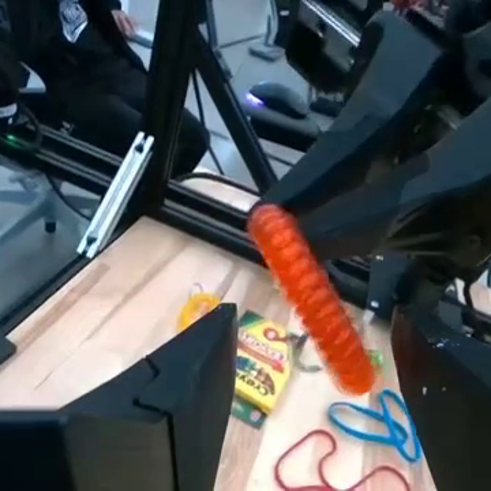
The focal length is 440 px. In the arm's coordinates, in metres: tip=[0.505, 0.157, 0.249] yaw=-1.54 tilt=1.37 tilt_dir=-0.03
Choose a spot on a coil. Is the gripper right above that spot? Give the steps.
Coil: at (313, 300)
Spot straight below the gripper: (316, 322)
Error right in the picture ≈ -0.005 m
Error up in the picture ≈ -0.003 m
Picture right, in the arm's axes = (cos(yaw), sin(yaw)) = (cos(-1.54), sin(-1.54)) = (0.031, -1.000)
Picture up, in the arm's axes = (-sin(yaw), cos(yaw)) = (1.000, 0.031)
Move = error right · picture right + error up · picture up = -0.005 · (0.031, -1.000) + (-0.003) · (1.000, 0.031) = (-0.003, 0.005) m
Target = tip + move = (0.505, 0.157) + (-0.003, 0.005) = (0.502, 0.162) m
Distance to move = √((-0.003)² + 0.005²) = 0.006 m
Lined up (within 0.02 m)? 0.006 < 0.02, so yes
